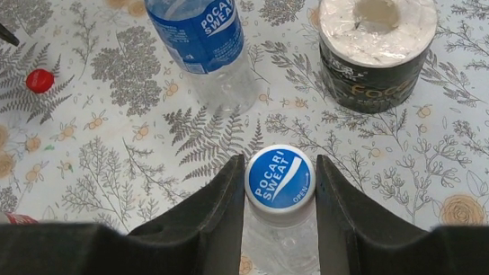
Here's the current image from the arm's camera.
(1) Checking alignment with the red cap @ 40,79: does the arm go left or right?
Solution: Left!
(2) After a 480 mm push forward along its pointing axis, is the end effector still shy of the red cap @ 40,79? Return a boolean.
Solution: false
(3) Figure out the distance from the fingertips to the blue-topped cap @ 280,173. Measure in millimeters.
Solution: About 15 mm.
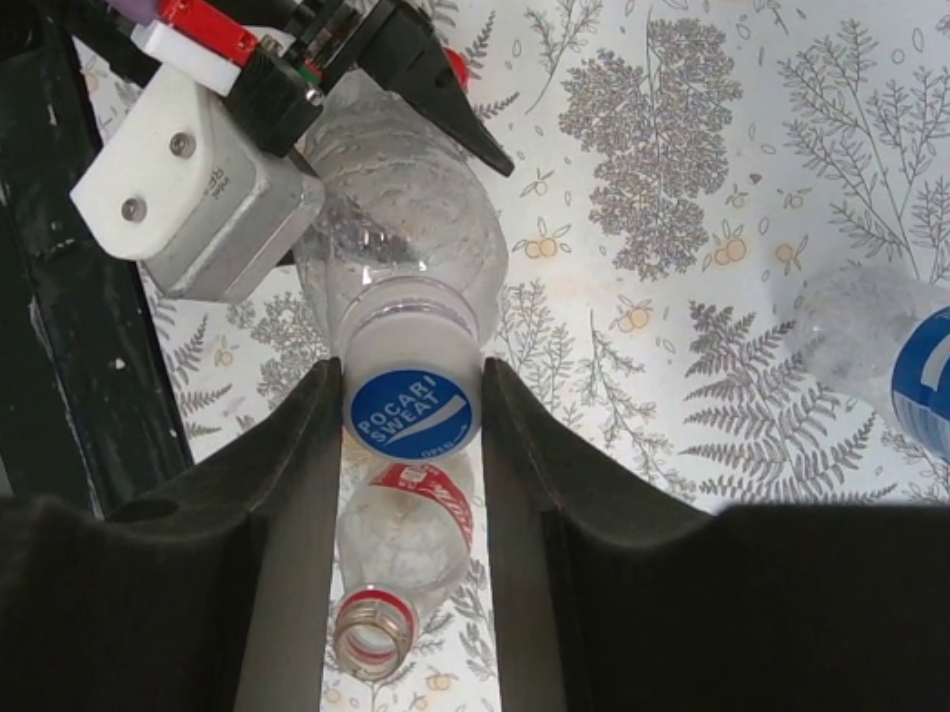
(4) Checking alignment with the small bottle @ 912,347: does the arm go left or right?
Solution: Right!
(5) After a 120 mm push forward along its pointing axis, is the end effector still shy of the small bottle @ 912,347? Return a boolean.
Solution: false
